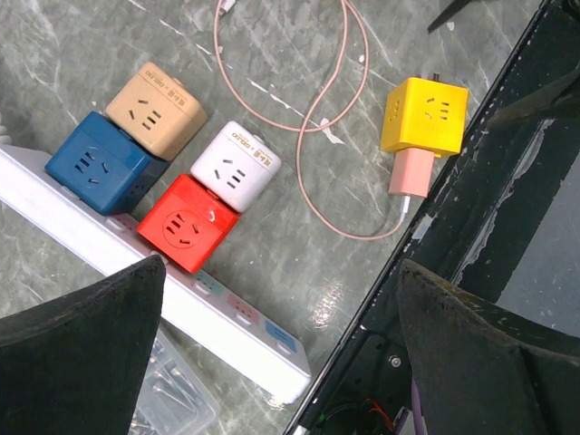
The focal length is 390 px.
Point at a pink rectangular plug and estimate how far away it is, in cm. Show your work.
Pixel: (414, 159)
Opposite edges: (407, 194), (416, 148)
Size in pixels = sqrt((416 - 407)**2 + (194 - 148)**2) = 47 px
Physical size ~ 4.3 cm
Distance from the camera = focal length * physical size / size in pixels = 390 * 4.3 / 47 = 35.7 cm
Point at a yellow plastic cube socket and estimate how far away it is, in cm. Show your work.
Pixel: (424, 117)
Opposite edges: (385, 112), (464, 123)
Size in pixels = sqrt((464 - 385)**2 + (123 - 112)**2) = 80 px
Physical size ~ 7.2 cm
Distance from the camera = focal length * physical size / size in pixels = 390 * 7.2 / 80 = 35.1 cm
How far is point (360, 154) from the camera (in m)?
0.399
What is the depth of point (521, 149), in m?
0.421
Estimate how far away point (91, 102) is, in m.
0.362
